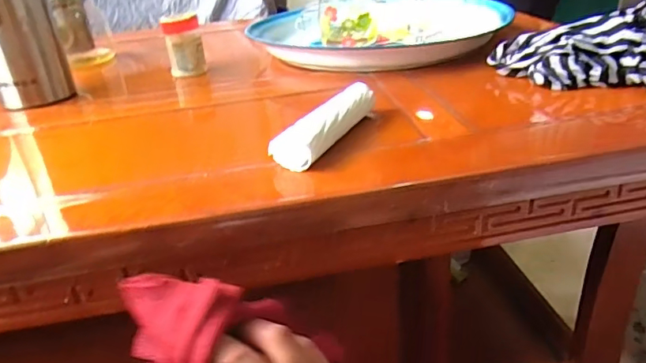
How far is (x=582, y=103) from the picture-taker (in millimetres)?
489

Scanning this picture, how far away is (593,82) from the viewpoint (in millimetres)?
475

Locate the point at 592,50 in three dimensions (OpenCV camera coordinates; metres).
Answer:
(0.255, -0.123, 0.478)

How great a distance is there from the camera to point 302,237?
0.364 metres

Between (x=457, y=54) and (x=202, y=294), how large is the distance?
0.448 m

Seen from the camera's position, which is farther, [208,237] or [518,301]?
[518,301]

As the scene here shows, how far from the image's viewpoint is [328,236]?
0.368 m

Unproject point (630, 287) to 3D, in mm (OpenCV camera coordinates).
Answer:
(327, 113, 538)

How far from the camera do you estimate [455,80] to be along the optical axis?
56.3 centimetres

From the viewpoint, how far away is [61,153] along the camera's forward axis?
62.2cm

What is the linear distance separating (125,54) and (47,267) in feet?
3.405

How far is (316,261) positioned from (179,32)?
40.2 centimetres

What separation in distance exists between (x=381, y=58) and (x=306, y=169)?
0.298m

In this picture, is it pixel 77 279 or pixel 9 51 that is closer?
pixel 77 279

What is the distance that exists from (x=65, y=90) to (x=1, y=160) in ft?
0.546

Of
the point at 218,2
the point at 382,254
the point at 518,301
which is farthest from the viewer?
the point at 218,2

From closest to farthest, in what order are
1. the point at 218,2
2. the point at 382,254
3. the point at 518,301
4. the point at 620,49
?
1. the point at 382,254
2. the point at 620,49
3. the point at 518,301
4. the point at 218,2

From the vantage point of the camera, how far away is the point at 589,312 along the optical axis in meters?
0.574

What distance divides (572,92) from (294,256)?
31.4cm

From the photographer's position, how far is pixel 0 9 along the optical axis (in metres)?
0.547

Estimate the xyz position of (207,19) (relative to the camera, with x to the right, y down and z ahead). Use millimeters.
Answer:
(-288, -404, 1261)

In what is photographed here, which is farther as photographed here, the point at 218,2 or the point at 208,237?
the point at 218,2

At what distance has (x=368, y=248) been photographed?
38.0 cm
